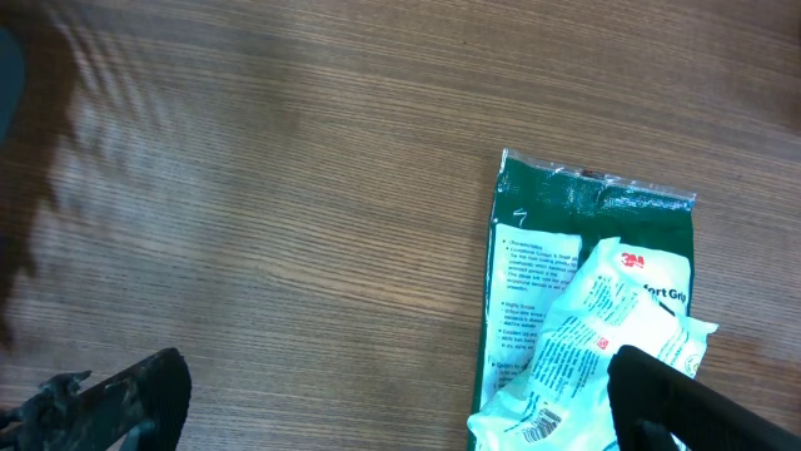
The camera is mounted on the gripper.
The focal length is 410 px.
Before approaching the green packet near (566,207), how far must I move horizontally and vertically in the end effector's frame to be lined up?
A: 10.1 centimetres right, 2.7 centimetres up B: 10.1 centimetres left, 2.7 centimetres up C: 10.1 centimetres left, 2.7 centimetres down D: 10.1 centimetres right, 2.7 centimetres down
D

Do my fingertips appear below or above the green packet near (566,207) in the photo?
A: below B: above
A

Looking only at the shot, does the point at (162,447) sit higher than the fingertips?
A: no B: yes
A

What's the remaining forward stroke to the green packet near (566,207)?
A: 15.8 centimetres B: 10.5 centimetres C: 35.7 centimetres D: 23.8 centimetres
A

